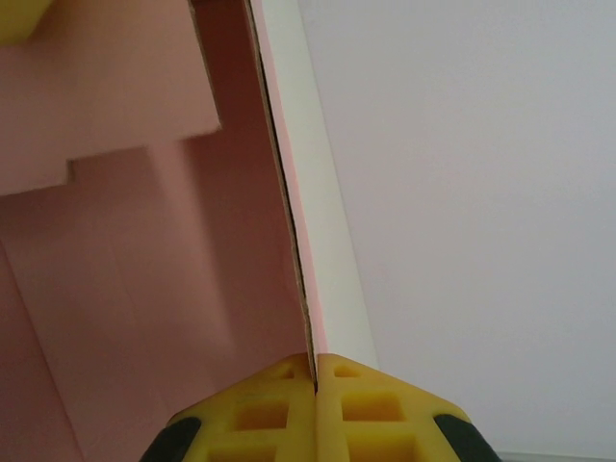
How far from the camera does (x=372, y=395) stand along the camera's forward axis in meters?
0.072

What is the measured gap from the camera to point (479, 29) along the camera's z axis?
418 millimetres

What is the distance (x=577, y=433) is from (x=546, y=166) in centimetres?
41.3

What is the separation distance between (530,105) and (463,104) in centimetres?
7.3

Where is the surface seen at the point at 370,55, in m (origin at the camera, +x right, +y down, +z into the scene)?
(0.074, -0.215, 0.460)

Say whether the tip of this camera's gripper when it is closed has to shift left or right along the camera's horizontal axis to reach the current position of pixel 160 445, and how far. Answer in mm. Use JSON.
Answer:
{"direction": "left", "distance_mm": 24}

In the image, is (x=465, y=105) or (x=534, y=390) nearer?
(x=465, y=105)

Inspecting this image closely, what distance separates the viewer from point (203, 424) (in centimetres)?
6.1

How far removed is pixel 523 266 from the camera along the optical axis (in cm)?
49.3

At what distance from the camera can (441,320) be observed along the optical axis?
0.559 metres

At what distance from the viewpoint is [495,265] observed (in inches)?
19.88

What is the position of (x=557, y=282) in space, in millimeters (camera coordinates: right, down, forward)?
(324, 68, 487)

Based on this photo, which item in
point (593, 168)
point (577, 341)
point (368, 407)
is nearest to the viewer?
point (368, 407)

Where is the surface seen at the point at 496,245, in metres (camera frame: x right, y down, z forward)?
(0.247, 0.021, 0.496)

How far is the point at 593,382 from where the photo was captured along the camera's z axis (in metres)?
0.521

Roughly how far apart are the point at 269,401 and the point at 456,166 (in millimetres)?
464

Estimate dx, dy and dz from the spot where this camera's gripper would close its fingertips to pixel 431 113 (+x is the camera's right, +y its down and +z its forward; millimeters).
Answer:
(150, -181, 370)

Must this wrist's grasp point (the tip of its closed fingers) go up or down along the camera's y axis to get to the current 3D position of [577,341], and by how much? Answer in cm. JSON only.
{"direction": "down", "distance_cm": 11.5}

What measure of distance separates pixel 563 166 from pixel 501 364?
0.970ft

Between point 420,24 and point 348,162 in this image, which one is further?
point 348,162

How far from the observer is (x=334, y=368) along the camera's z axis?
0.083 m

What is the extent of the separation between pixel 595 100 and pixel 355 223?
1.029ft

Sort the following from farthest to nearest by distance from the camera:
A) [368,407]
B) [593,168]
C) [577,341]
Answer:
[577,341], [593,168], [368,407]

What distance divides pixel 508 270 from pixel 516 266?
0.012 m

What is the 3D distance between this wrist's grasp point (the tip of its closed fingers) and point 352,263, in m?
0.471

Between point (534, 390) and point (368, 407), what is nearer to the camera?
point (368, 407)

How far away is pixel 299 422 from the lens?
0.207 ft
